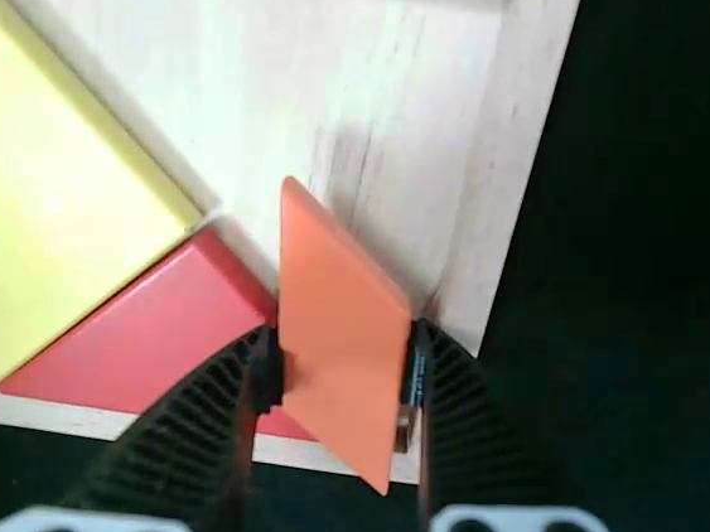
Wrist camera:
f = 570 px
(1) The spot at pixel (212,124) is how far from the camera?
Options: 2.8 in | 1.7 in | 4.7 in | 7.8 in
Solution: 4.7 in
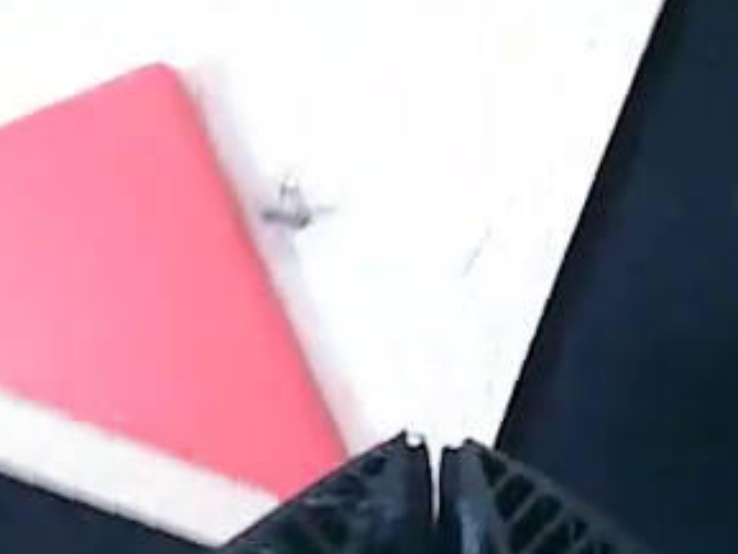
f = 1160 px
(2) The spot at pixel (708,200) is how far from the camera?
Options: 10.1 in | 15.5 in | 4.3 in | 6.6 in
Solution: 6.6 in
